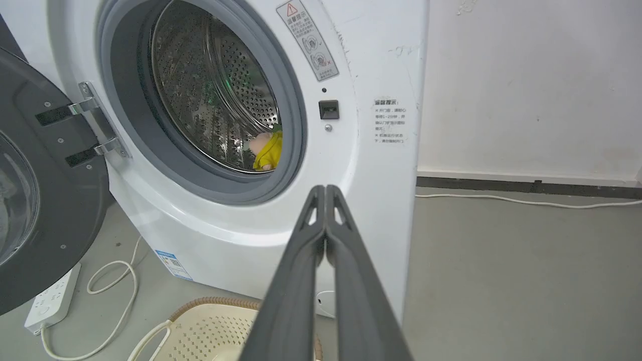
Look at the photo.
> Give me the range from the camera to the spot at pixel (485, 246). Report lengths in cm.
63.7
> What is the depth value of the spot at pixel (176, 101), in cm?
47.1
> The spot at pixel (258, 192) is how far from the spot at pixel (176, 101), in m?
0.262
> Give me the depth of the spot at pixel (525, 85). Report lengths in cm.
61.5
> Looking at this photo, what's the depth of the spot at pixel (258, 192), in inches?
15.4
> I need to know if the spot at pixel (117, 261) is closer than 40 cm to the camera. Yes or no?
no
